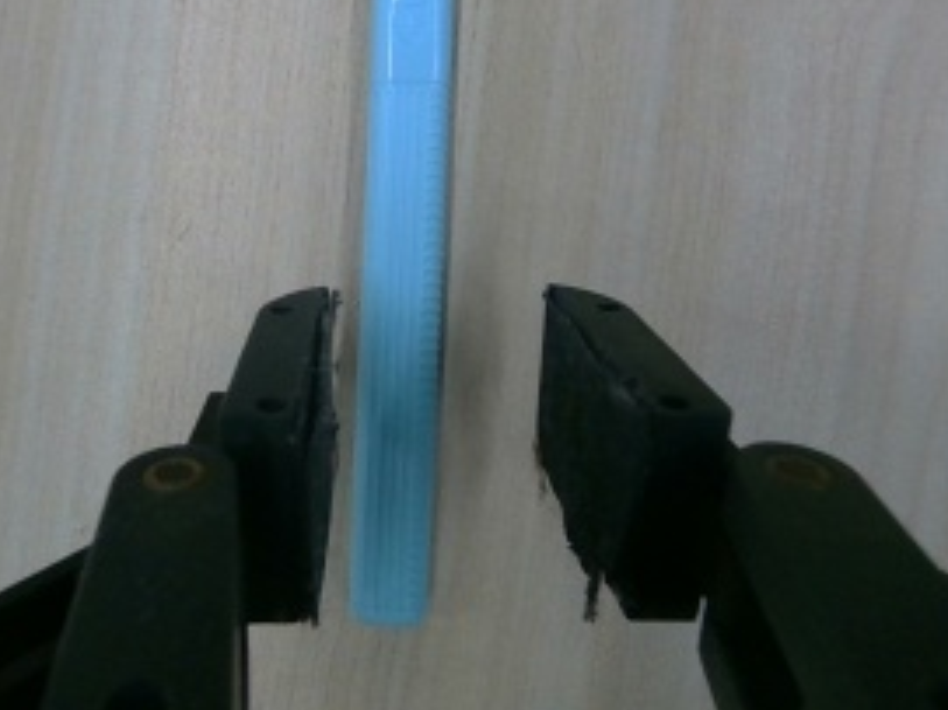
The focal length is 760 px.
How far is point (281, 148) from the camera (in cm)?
12.5
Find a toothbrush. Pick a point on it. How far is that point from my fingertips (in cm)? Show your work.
Where the fingertips would meet: at (442, 344), depth: about 11.4 cm
Toothbrush: at (400, 334), depth: about 11.9 cm
Forward = object depth - fingertip depth = 11.9 - 11.4 = 0.5 cm
Right of the fingertips: about -0.6 cm
Down from the fingertips: about -0.1 cm
Total distance = sqrt(forward^2 + right^2 + down^2) = sqrt(0.5^2 + (-0.6)^2 + (-0.1)^2) = 0.8 cm
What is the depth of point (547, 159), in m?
0.123
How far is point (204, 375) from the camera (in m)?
0.127
